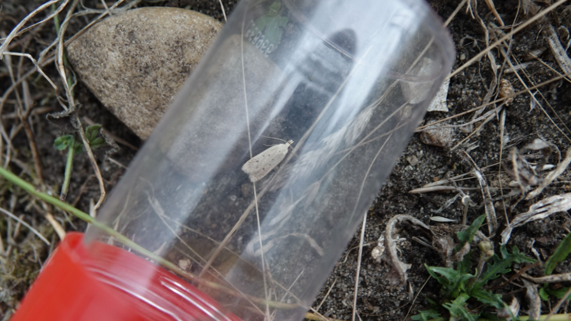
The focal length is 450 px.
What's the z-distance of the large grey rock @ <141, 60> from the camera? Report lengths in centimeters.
8.8 centimeters
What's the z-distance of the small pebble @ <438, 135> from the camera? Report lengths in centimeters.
8.7 centimeters
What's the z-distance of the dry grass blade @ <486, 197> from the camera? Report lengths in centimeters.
8.6 centimeters
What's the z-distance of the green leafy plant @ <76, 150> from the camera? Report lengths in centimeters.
9.5 centimeters
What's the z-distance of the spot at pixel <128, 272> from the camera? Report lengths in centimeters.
7.0 centimeters
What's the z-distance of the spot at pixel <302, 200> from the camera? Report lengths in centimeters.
7.5 centimeters
